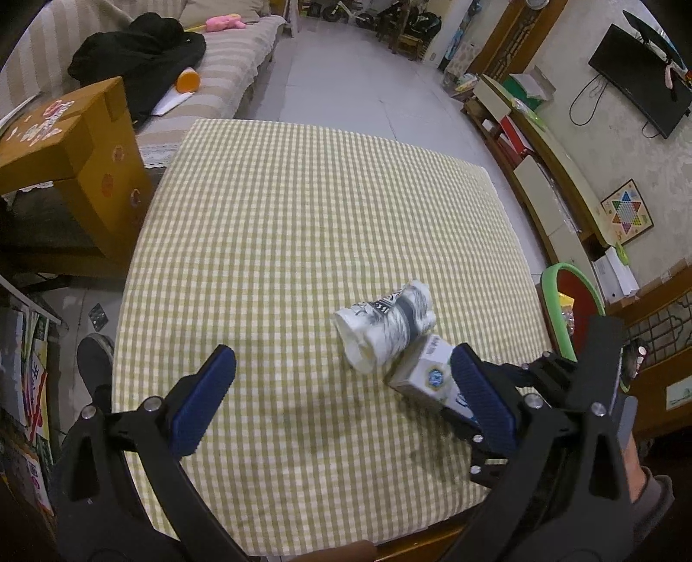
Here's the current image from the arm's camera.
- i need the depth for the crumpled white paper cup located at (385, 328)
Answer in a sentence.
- The scene depth at the crumpled white paper cup located at (385, 328) is 189 millimeters.
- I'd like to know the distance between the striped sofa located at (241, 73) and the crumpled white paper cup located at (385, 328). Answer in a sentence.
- Going straight from the striped sofa located at (241, 73) to the crumpled white paper cup located at (385, 328) covers 794 millimeters.
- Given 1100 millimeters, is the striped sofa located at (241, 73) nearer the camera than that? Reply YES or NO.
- YES.
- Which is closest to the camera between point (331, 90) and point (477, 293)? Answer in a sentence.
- Weighing point (331, 90) against point (477, 293) for camera distance, the nearer is point (477, 293).
